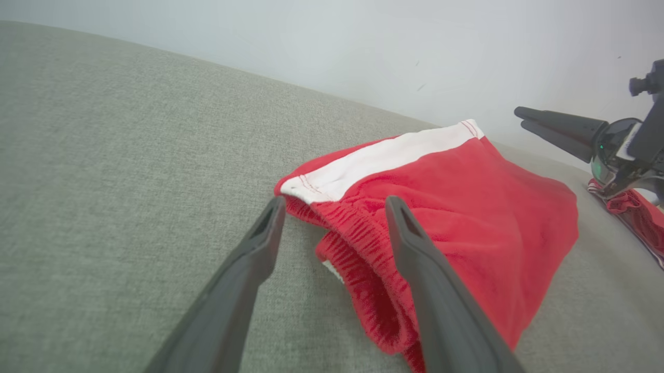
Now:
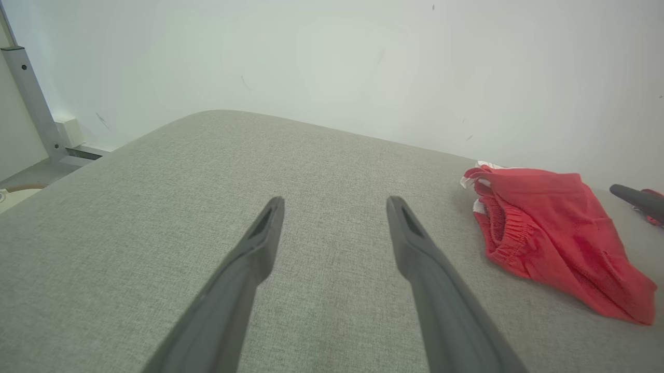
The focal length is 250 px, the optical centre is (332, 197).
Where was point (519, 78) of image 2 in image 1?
[492, 21]
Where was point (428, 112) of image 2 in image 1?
[376, 54]
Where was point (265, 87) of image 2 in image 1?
out of view
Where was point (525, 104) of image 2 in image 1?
[490, 58]
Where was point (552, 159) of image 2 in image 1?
[498, 127]
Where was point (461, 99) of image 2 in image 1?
[421, 40]
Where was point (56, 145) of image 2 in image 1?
out of view
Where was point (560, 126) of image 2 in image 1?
[517, 90]
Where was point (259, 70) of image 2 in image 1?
out of view
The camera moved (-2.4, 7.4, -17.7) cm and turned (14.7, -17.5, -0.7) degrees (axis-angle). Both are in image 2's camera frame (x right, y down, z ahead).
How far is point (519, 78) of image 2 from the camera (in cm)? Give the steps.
In image 1: (492, 21)
Lens distortion: too large to triangulate
Estimated depth ≈ 54.6 cm
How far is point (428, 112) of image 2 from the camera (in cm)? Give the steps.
In image 1: (376, 54)
Lens distortion: small
With the camera's turn undone = (376, 54) rotated by (-14.7, 17.5, 0.7) degrees = (454, 121)
Shift in x = 454 - 428 = 26 px
Pixels from centre = 454 - 332 = 122 px
Depth = (focal length · move right - pixels from centre · move ahead) / shift = (250 · (-2.4) - 122 · (-17.7)) / 26 = (-600 - (-2159.4)) / 26 = 1559.4 / 26 = 60.0 cm
